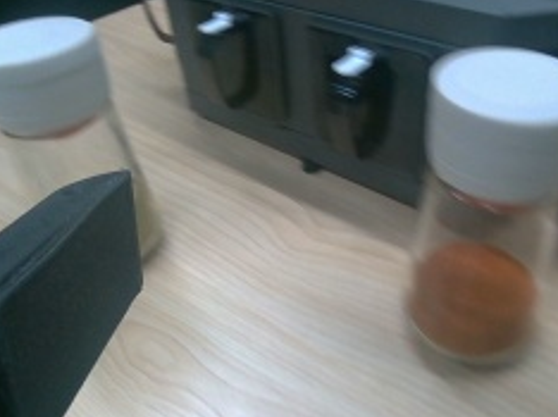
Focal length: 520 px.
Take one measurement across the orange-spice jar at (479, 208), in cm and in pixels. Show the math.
True span ~ 14.7 cm
Edge pixels: (436, 350), (528, 51)
Span in the image = sqrt((528 - 436)**2 + (350 - 51)**2) = 313 px
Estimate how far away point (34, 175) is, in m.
0.277
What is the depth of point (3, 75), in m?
0.236
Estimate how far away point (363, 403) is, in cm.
24.9
